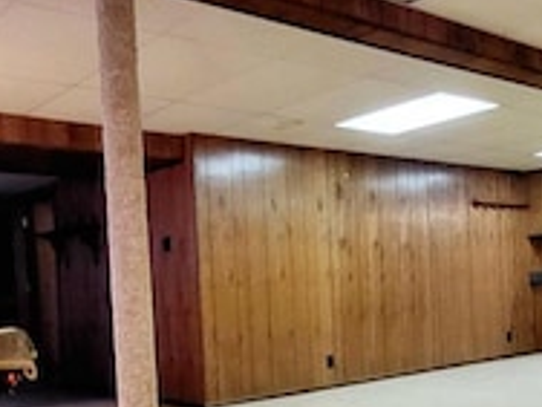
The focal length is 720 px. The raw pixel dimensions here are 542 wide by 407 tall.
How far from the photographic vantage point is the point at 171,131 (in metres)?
6.64

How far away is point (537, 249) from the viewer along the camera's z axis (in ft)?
28.8

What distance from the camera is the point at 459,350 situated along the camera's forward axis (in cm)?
790

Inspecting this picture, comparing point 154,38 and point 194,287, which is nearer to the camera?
point 154,38

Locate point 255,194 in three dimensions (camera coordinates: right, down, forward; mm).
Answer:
(-71, -68, 6888)

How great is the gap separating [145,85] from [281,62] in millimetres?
988

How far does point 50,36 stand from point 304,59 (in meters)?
1.25

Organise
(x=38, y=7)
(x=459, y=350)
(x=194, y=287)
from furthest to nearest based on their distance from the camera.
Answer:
(x=459, y=350) → (x=194, y=287) → (x=38, y=7)

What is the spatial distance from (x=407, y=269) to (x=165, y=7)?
4636 millimetres

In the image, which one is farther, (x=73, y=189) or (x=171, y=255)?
(x=73, y=189)

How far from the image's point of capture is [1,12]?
3956 millimetres

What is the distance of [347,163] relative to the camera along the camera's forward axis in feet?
24.4

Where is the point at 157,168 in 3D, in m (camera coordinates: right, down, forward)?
(-0.89, -0.29, 7.12)

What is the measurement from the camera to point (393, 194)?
7.69 m

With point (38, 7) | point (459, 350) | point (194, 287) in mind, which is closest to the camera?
point (38, 7)

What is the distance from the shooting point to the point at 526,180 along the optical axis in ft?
28.8

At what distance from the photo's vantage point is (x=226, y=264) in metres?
6.67

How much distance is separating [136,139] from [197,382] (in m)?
3.86

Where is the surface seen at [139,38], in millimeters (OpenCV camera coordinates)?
(-593, -834, 4234)

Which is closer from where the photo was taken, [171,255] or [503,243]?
[171,255]

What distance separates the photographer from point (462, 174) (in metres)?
8.23

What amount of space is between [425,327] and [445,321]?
1.00 ft

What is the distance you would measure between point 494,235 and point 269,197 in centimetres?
299
